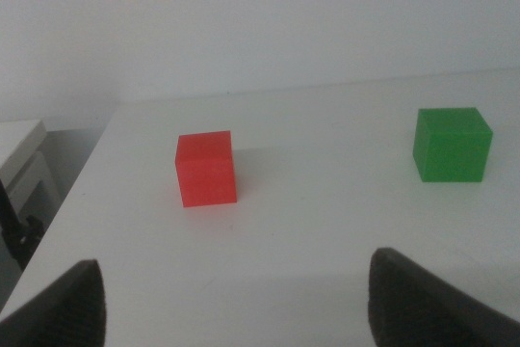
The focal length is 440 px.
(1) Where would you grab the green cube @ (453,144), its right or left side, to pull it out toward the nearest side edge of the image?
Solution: right
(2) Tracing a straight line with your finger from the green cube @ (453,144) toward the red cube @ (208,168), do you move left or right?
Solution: left
